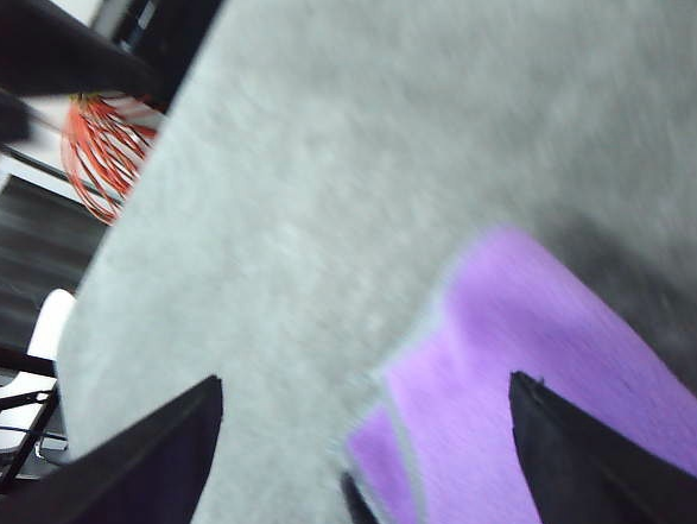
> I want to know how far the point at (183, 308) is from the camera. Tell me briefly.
It's about 453 mm away.
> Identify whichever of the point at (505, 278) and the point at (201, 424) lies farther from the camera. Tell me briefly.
I'd go with the point at (505, 278).
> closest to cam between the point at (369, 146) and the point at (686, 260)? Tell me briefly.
The point at (686, 260) sits closer.
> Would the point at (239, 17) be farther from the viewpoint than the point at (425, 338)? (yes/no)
Yes
